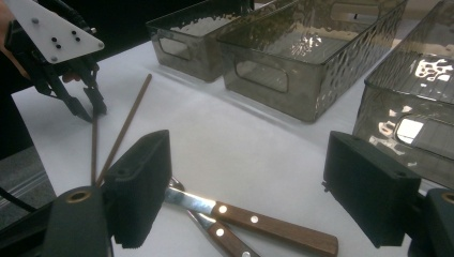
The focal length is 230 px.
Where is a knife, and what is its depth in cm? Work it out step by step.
Position in the image: (317, 242)
Edge pixels: (249, 229), (254, 213)
Span in the image = √((254 - 249)² + (229 - 213)²) = 17 px
Real span ≈ 1.3 cm
Distance from the camera = focal length × real span / span in the image = 230 × 1.3 / 17 = 17.6 cm
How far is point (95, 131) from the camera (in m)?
0.321
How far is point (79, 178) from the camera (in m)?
0.259
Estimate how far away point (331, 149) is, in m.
0.095
